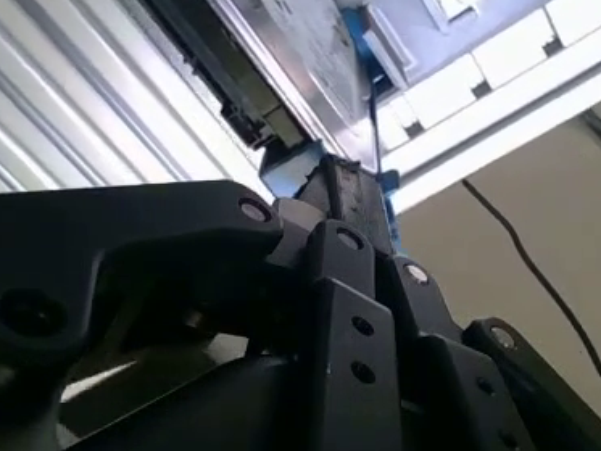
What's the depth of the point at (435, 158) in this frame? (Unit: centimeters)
About 35.4cm.
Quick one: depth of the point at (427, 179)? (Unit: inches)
About 13.9in.
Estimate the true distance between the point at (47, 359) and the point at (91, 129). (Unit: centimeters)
About 29.5cm.
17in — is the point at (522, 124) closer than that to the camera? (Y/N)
Y.
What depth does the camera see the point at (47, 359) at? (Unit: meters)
About 0.069m.
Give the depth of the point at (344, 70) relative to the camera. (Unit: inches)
About 9.2in.
